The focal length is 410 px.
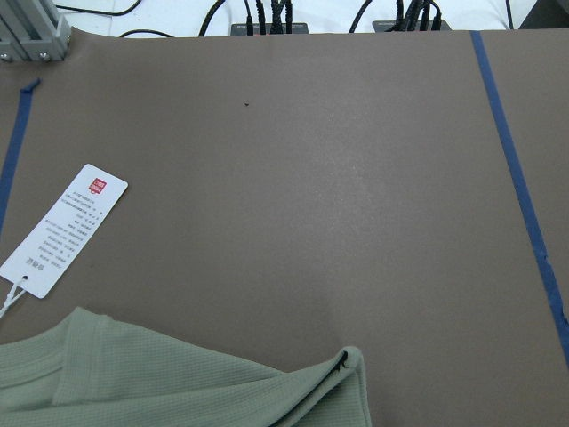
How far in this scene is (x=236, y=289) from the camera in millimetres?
285

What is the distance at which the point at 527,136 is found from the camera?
345mm

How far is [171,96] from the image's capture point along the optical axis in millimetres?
351

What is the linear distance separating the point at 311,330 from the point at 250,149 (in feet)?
0.490

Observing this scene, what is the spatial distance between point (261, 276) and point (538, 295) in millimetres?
196

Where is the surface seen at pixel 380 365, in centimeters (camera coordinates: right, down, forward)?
(6.2, 10.0, 26.8)

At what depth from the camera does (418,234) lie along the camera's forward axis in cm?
30.6

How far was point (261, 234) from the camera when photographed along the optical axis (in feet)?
0.990

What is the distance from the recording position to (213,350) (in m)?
0.268

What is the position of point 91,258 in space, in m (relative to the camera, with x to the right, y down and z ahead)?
(-0.138, 0.033, 0.291)

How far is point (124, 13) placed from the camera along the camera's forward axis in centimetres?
53.4

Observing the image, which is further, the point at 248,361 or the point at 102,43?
the point at 102,43

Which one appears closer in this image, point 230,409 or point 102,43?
point 230,409

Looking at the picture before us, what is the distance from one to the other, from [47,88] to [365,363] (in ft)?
1.106

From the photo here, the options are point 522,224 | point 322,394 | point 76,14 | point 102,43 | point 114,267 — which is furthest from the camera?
point 76,14

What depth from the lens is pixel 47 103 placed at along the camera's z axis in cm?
34.4

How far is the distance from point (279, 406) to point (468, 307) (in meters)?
0.144

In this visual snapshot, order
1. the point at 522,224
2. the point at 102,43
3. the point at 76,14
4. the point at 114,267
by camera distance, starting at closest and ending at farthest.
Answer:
1. the point at 114,267
2. the point at 522,224
3. the point at 102,43
4. the point at 76,14

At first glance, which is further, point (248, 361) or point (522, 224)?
point (522, 224)

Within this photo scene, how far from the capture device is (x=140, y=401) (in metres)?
0.254

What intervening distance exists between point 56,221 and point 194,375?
153 millimetres

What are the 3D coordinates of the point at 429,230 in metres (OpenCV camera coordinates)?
(0.108, 0.014, 0.308)

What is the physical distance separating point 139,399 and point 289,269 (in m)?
0.126
